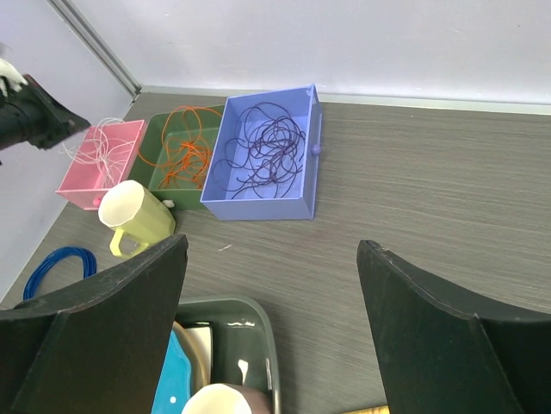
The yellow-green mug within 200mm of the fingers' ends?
No.
